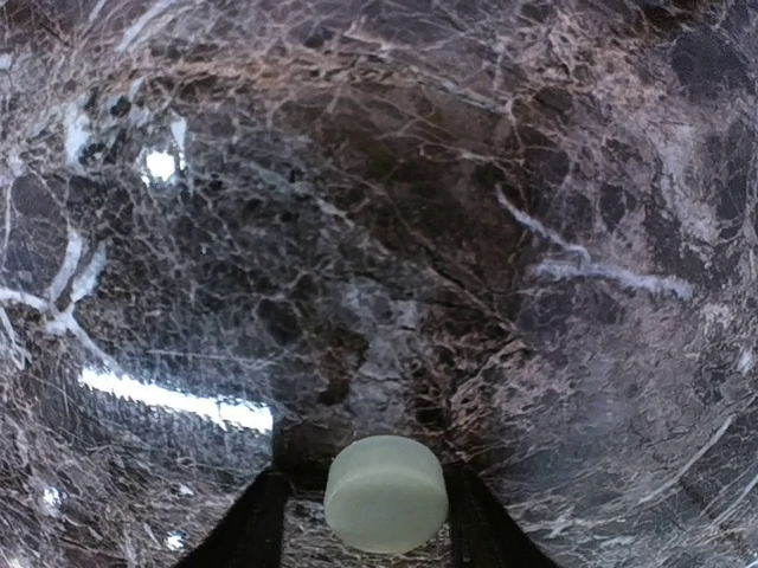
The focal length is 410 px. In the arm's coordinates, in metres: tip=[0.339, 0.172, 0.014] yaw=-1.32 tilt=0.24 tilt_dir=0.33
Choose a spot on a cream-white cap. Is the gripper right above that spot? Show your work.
Cream-white cap: pixel (386, 495)
Spot straight below the gripper: (369, 490)
Offset right in the picture ~ 0.005 m
Offset up in the picture ~ 0.007 m
Picture right, in the arm's axes = (cos(yaw), sin(yaw)) = (cos(-1.32), sin(-1.32)) = (0.248, -0.969)
Picture up, in the arm's axes = (-sin(yaw), cos(yaw)) = (0.969, 0.248)
Move = offset right * picture right + offset up * picture up = 0.005 * (0.248, -0.969) + 0.007 * (0.969, 0.248) = (0.008, -0.003) m
Target = tip + move = (0.339, 0.172) + (0.008, -0.003) = (0.347, 0.169) m
Distance to move = sqrt(0.008**2 + (-0.003)**2) = 0.009 m
Lined up (within 0.02 m)? 0.009 < 0.02, so yes
